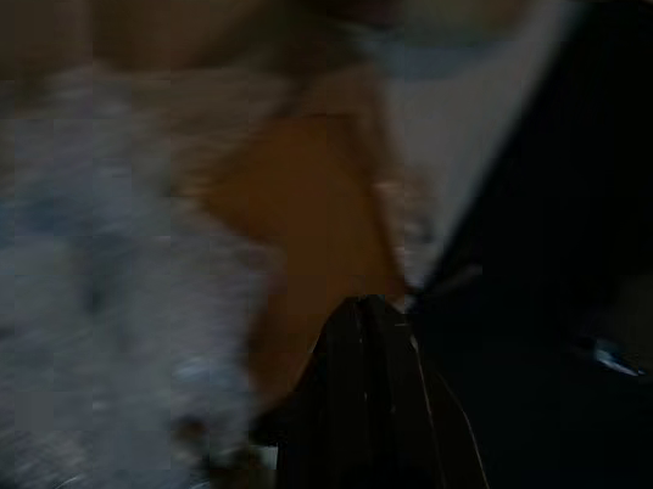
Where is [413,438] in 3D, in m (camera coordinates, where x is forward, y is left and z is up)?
(0.070, -0.013, -0.028)

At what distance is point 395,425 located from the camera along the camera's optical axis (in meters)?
0.071

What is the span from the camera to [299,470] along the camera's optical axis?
6.9 centimetres

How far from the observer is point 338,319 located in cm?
9.6

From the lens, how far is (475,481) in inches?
2.58

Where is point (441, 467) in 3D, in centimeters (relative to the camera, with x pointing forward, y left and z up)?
(6.7, -1.6, -3.1)

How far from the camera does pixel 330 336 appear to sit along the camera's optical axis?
0.293ft

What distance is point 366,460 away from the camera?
0.220 ft

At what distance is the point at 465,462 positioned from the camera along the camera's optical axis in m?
0.068

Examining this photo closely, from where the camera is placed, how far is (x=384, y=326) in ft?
0.294

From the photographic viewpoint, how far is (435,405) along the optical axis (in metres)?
0.075

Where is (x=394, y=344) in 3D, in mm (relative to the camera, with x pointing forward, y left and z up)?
(85, -12, -18)
